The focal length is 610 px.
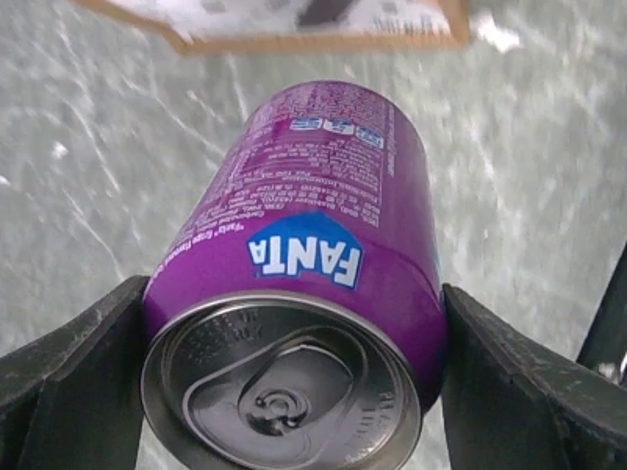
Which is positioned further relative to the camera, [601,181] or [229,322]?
[601,181]

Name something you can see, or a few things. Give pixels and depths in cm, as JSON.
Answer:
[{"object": "purple Fanta can", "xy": [315, 192], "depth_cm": 12.2}]

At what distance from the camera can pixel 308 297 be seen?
0.104 meters

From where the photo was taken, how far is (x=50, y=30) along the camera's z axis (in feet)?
1.679

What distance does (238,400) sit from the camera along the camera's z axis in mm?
117

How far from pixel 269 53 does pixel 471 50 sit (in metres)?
0.145

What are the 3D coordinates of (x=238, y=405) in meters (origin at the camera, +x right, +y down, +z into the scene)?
(-0.014, 0.032, 0.117)

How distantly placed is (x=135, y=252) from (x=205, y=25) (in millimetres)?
199

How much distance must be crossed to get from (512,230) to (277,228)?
32.3 cm

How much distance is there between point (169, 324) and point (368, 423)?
0.042 metres

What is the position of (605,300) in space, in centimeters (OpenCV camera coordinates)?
(18.8, 4.2, 39.7)

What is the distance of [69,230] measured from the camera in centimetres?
52.1

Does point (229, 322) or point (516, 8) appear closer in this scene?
point (229, 322)

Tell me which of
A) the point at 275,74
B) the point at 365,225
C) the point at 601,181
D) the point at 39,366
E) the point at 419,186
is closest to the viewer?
the point at 39,366

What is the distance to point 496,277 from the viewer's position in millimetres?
410

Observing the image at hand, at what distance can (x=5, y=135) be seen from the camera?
21.12 inches

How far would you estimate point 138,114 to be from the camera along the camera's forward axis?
49.0 centimetres

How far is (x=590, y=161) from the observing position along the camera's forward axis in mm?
386
